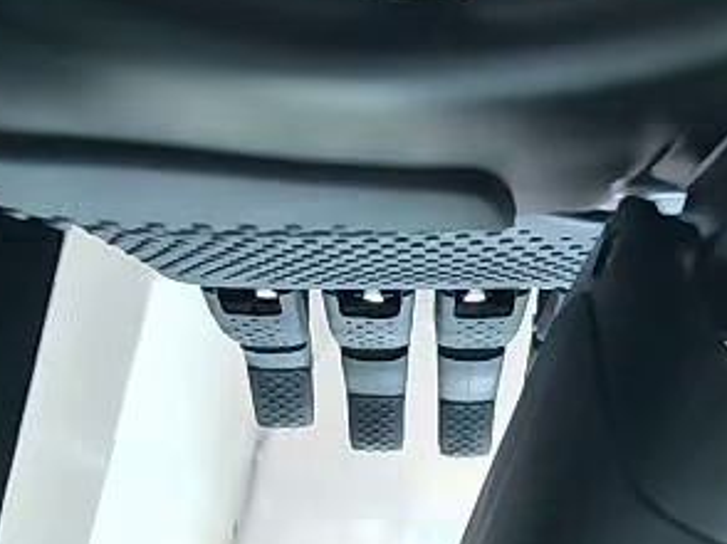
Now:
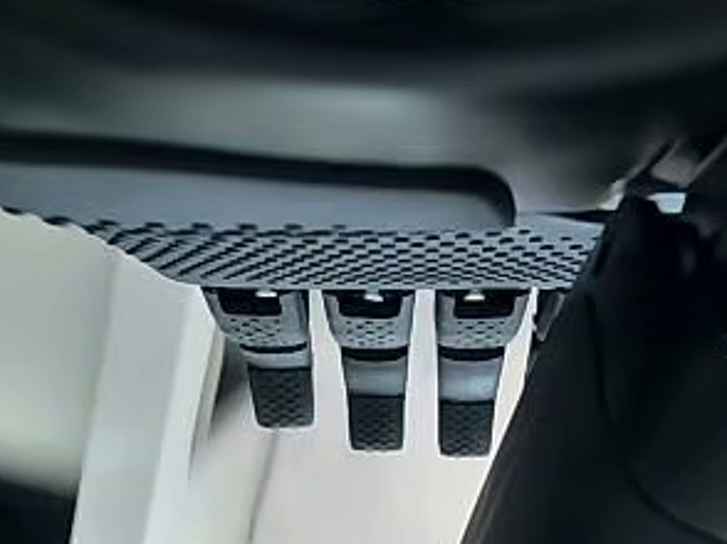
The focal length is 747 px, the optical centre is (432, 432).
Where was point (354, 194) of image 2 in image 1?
on the gripper
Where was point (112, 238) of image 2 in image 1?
on the gripper
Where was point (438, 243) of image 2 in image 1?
on the gripper
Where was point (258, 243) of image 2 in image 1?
on the gripper
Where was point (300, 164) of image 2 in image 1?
on the gripper
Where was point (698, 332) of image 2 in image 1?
on the gripper
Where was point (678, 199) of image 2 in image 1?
on the gripper
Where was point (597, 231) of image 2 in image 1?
on the gripper
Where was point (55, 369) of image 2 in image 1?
out of view
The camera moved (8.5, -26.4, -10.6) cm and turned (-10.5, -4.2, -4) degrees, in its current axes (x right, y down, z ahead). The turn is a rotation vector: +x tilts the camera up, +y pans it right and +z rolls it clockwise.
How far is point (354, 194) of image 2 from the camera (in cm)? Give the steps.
Match in image 1: it moves with the camera, so can't triangulate
Depth ≈ 6.3 cm
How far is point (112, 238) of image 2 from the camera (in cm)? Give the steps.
Match in image 1: it moves with the camera, so can't triangulate
Depth ≈ 8.1 cm
